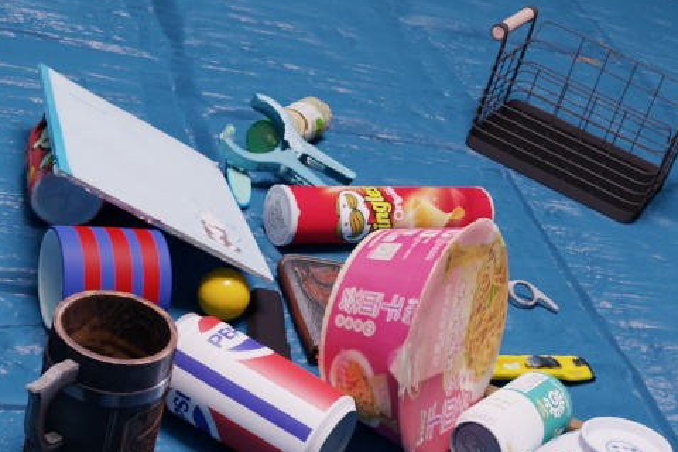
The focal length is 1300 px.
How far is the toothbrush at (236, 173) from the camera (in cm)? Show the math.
Opposite edges: (226, 125), (246, 206)
Physical span across the line of sight ≈ 7.7 cm
Span in pixels = √((246 - 226)² + (206 - 125)²) = 83 px
Distance = focal length × physical span / span in pixels = 1300 × 7.7 / 83 = 120.6 cm
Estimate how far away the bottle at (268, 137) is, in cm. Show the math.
Opposite edges: (248, 150), (330, 108)
Physical span across the line of sight ≈ 8.9 cm
Span in pixels = √((330 - 248)² + (150 - 108)²) = 92 px
Distance = focal length × physical span / span in pixels = 1300 × 8.9 / 92 = 125.8 cm
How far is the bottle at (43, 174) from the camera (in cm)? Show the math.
Opposite edges: (31, 130), (93, 218)
Physical span across the line of sight ≈ 8.8 cm
Span in pixels = √((93 - 31)² + (218 - 130)²) = 108 px
Distance = focal length × physical span / span in pixels = 1300 × 8.8 / 108 = 105.9 cm
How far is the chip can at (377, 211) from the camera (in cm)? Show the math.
Opposite edges: (262, 215), (494, 215)
Physical span across the line of sight ≈ 20.8 cm
Span in pixels = 494 - 262 = 232 px
Distance = focal length × physical span / span in pixels = 1300 × 20.8 / 232 = 116.6 cm
